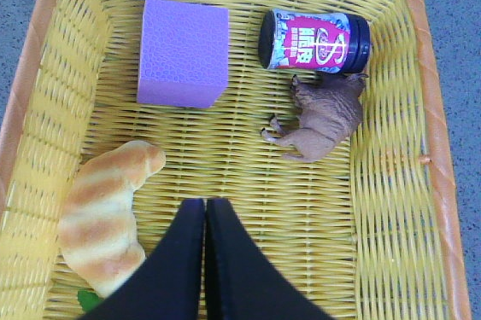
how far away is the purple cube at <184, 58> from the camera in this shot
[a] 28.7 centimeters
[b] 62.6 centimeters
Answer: a
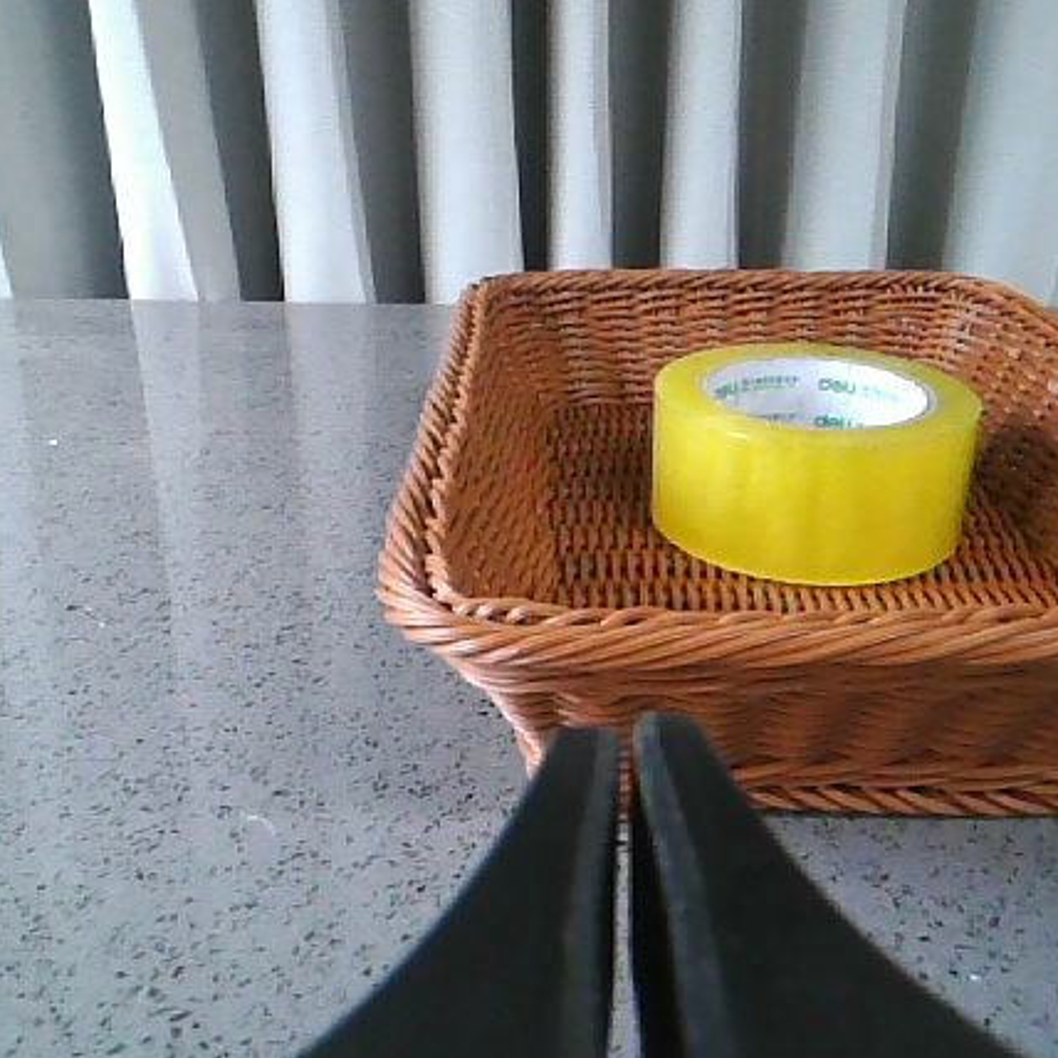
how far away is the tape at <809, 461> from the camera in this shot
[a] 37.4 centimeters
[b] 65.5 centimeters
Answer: a
